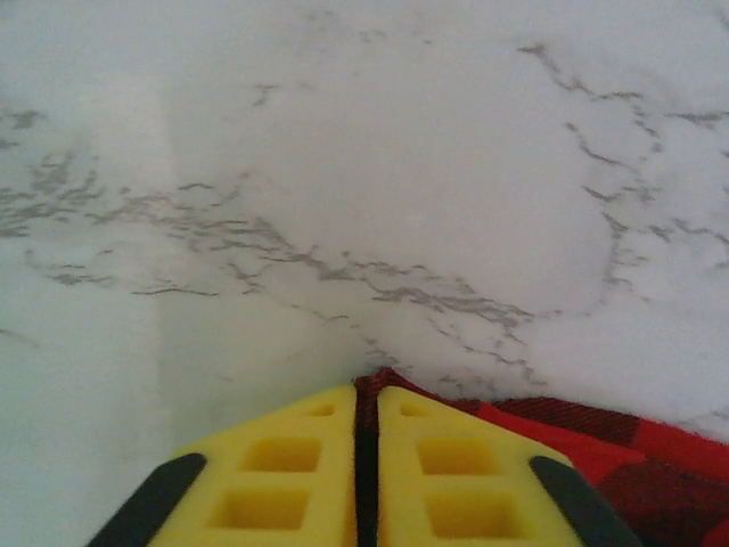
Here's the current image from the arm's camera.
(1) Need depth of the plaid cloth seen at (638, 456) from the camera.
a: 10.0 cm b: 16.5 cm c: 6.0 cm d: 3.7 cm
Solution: a
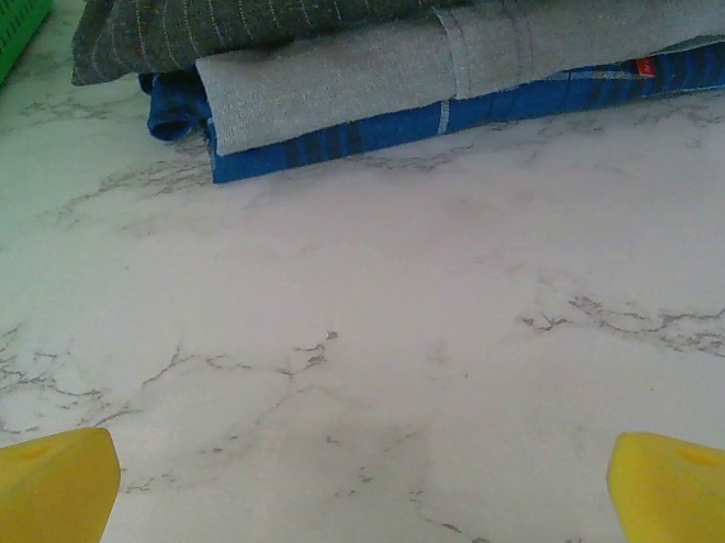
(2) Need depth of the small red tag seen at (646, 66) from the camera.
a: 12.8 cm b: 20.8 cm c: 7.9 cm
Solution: b
